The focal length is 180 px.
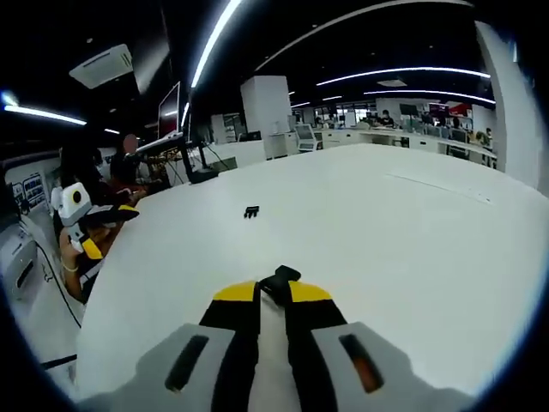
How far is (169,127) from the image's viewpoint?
0.698 m

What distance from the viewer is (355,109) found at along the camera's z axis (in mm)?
4781

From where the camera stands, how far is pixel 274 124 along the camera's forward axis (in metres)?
4.516

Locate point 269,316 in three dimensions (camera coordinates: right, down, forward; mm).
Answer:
(-3, 79, 112)

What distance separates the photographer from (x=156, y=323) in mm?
106

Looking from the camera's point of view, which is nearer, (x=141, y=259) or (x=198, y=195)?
(x=141, y=259)

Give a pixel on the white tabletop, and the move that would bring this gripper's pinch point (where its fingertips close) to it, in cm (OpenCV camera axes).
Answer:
[413,249], offset (12.7, -1.1, 0.9)

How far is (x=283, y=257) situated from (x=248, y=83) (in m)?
5.578

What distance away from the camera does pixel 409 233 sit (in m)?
0.161

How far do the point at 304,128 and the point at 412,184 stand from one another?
322.6 centimetres

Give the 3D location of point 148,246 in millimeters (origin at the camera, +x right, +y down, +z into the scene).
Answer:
(-187, 62, 218)

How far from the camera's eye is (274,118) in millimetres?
4565

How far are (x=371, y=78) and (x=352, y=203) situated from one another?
569.0 cm

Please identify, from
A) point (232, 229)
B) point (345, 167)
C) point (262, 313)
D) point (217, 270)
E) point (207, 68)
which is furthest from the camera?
point (207, 68)

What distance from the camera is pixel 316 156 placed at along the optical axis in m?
0.657

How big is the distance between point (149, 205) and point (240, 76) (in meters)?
5.245

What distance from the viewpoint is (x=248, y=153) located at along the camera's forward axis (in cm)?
212.5

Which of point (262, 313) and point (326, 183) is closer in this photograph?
point (262, 313)
